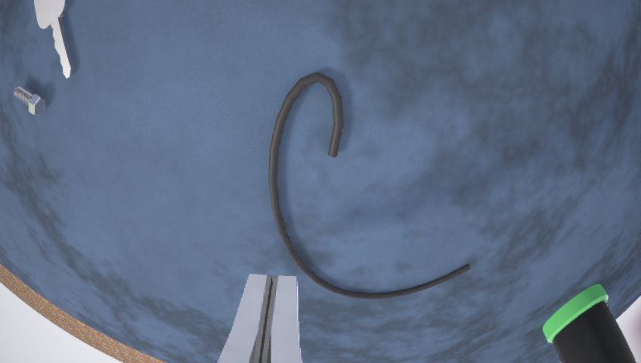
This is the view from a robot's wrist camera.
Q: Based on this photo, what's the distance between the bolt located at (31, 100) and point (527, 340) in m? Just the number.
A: 0.483
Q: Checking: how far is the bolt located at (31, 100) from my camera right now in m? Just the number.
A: 0.076
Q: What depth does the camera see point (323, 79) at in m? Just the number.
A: 0.084
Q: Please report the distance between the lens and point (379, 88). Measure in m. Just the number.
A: 0.089
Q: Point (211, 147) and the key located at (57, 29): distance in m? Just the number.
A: 0.093
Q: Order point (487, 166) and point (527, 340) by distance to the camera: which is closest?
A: point (487, 166)
